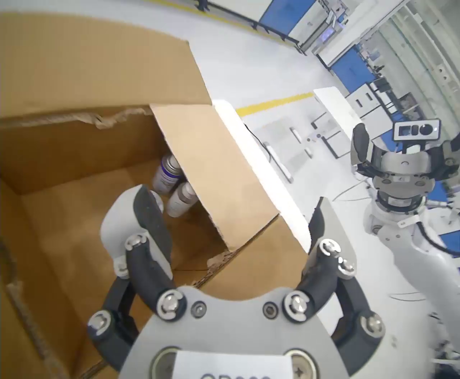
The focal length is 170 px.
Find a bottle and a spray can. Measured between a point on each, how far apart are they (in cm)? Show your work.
Bottle: pixel (184, 196), depth: about 27.2 cm
Spray can: pixel (168, 173), depth: about 28.0 cm
Offset across the image: about 4.9 cm
Depth offset = 28.0 - 27.2 = 0.8 cm
Distance = sqrt(offset across the image^2 + depth offset^2) = sqrt(4.9^2 + 0.8^2) = 5.0 cm
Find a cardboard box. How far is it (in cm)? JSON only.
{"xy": [82, 136], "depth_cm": 20.3}
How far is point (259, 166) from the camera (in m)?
0.580
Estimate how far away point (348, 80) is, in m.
4.799
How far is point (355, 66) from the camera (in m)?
4.529
